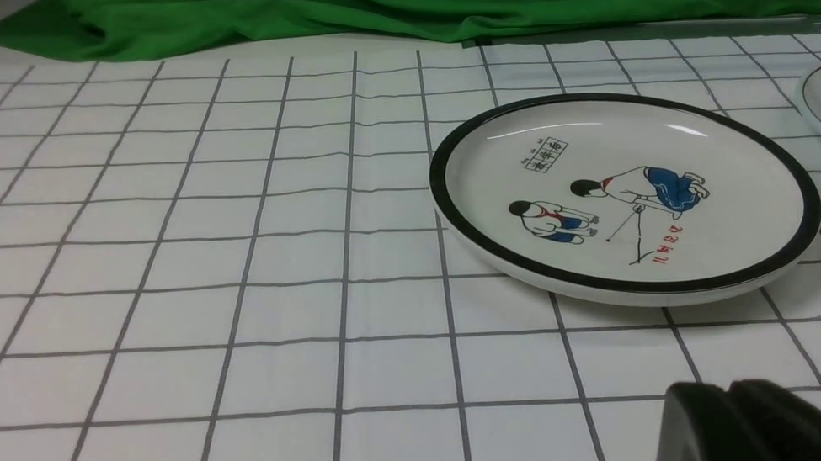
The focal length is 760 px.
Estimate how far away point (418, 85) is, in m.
0.517
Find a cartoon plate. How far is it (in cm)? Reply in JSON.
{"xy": [617, 195], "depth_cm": 39.4}
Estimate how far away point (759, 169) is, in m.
0.393
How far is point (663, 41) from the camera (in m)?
0.568
